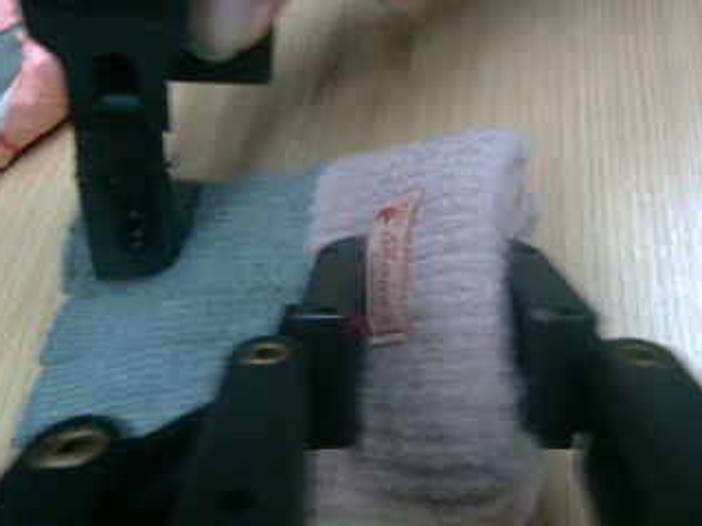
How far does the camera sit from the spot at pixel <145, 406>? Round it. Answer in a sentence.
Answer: The depth is 13cm.
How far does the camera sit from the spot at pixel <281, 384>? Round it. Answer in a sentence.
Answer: The depth is 7cm.
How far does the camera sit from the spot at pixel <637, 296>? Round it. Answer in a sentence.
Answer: The depth is 11cm.
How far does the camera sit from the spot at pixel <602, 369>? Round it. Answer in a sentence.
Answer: The depth is 7cm.
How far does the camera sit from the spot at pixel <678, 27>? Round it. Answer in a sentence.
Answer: The depth is 13cm.
